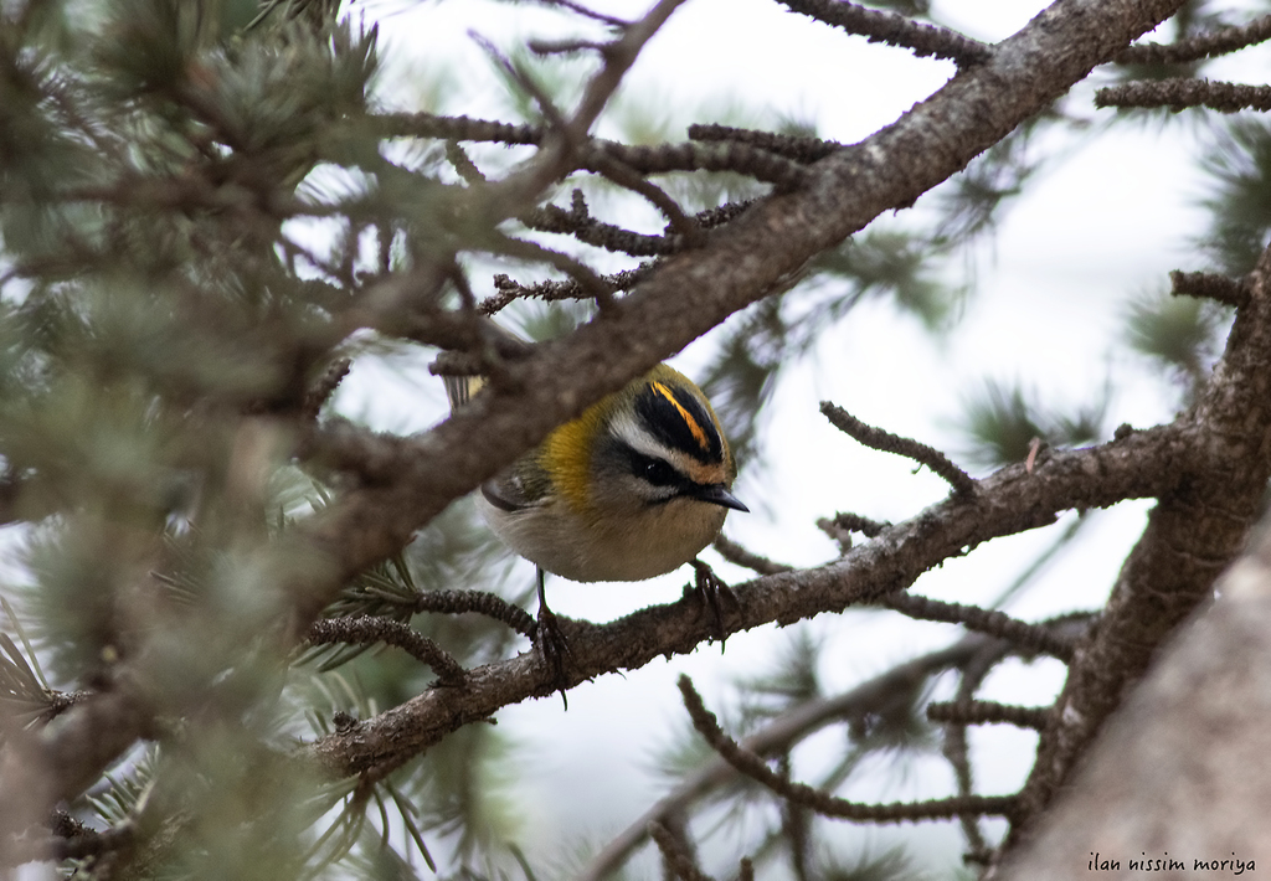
The spot at pixel [973, 527] appears at a camera distance of 25.9 cm.
The distance separating the bird perched on branch located at [616, 490] and the thick tree branch located at [781, 587] is roughly 4.1 cm.
The thick tree branch located at [781, 587] lies at roughly 26.5 cm from the camera.
Going straight from the spot at pixel [973, 527] to the thin twig located at [793, 733] covers 7.3 cm.
The depth of the spot at pixel [1132, 645] is 26.9 cm.
